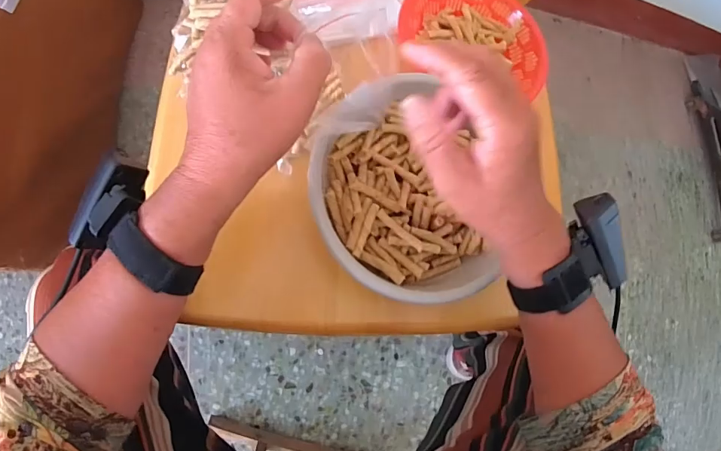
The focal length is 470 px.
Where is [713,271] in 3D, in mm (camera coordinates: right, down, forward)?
(974, 156, 1001)

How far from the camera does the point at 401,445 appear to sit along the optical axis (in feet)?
2.702

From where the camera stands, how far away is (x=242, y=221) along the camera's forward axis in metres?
0.428

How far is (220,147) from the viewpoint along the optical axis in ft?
0.807

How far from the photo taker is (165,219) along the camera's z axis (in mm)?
246

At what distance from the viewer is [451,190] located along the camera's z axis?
278 mm

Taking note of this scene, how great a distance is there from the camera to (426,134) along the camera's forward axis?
0.873ft

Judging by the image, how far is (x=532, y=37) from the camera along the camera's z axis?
448 millimetres

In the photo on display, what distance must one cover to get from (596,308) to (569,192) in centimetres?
73.1

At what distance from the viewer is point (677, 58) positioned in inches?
41.47

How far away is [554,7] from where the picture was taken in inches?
40.96

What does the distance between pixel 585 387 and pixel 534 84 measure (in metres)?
0.300

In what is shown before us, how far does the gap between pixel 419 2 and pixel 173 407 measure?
1.494ft

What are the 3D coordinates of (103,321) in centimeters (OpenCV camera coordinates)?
(-15.1, 6.1, 24.2)

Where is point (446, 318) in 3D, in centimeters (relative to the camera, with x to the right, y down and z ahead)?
(8.3, 9.1, 43.6)
